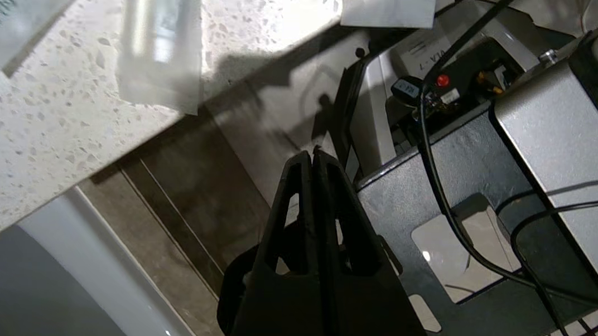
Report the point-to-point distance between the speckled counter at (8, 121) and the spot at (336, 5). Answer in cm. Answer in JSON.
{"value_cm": 17.6}

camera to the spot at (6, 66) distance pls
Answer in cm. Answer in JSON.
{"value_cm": 17.3}

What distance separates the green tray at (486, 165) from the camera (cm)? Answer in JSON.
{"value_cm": null}

